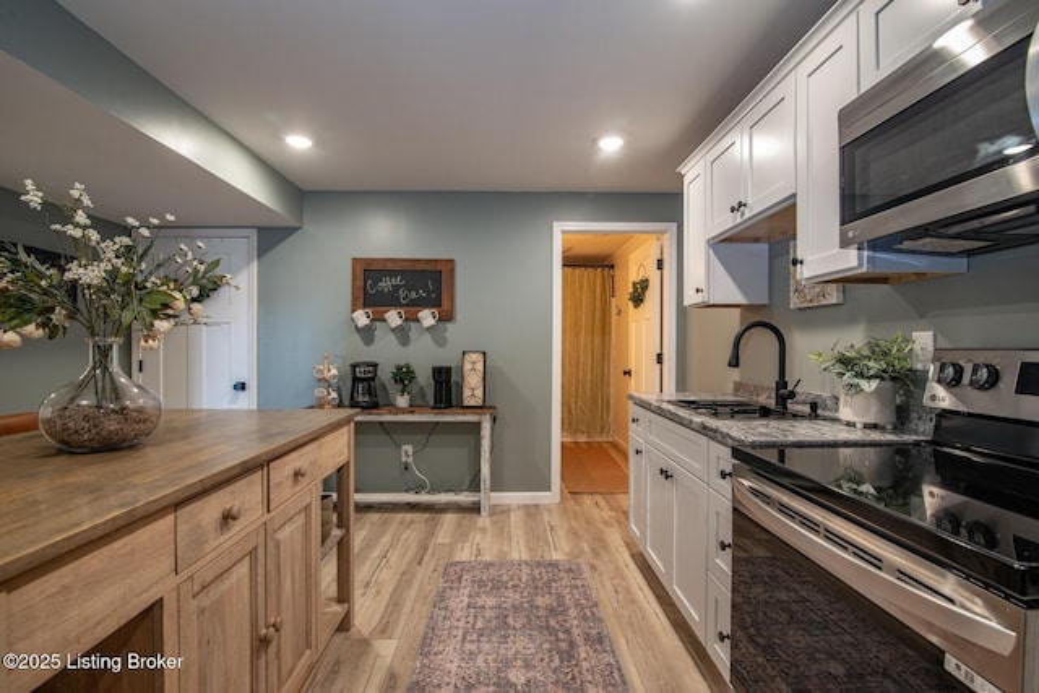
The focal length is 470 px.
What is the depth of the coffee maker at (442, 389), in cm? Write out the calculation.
Endpoints: (442, 365), (442, 408)
Physical size ≈ 31.0 cm
Size in pixels = 408 - 365 = 43 px
Depth = focal length * physical size / size in pixels = 470 * 31.0 / 43 = 338.8 cm
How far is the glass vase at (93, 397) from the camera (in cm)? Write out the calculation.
Endpoints: (37, 410), (161, 409)
Physical size ≈ 29.5 cm
Size in pixels = sqrt((161 - 37)^2 + (410 - 409)^2) = 124 px
Depth = focal length * physical size / size in pixels = 470 * 29.5 / 124 = 111.8 cm
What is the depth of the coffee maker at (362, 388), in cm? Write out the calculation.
Endpoints: (364, 361), (364, 409)
Physical size ≈ 34.3 cm
Size in pixels = 409 - 361 = 48 px
Depth = focal length * physical size / size in pixels = 470 * 34.3 / 48 = 335.9 cm
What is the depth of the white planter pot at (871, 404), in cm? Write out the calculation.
Endpoints: (838, 404), (896, 404)
Physical size ≈ 19.3 cm
Size in pixels = 896 - 838 = 58 px
Depth = focal length * physical size / size in pixels = 470 * 19.3 / 58 = 156.4 cm
